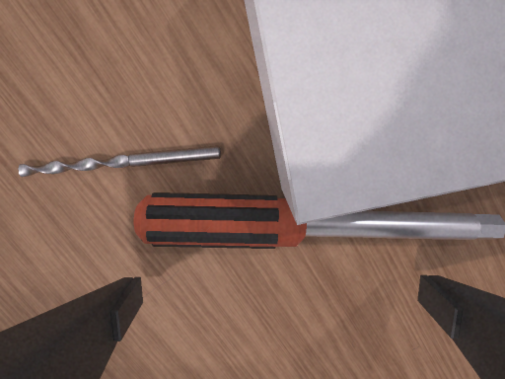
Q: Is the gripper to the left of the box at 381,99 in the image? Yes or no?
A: Yes
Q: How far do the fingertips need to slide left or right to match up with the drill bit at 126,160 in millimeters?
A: left: 55
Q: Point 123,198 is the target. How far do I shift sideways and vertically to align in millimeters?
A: left: 59, up: 31
